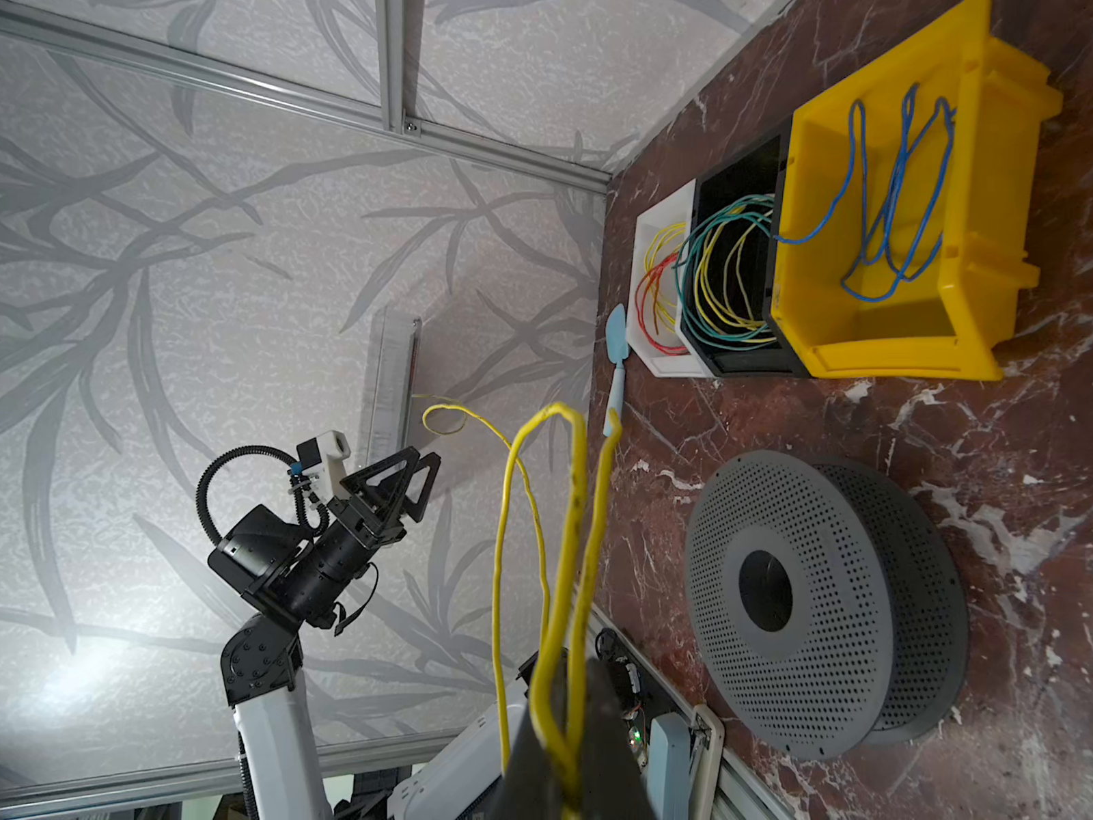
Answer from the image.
Operator: What is the depth value of the yellow bin? In centimeters, please.
Robot: around 24.2cm
Operator: Give me the range from the camera to the grey perforated spool at x=798, y=536. In centimeters, please.
Robot: around 32.5cm
Operator: Give an estimate of the distance between the yellow bin at x=980, y=229 and the grey perforated spool at x=798, y=536. In centimeters, please.
Robot: around 19.9cm
Operator: Please work out how wide the grey perforated spool at x=798, y=536 is. In centimeters, please.
Robot: around 20.1cm
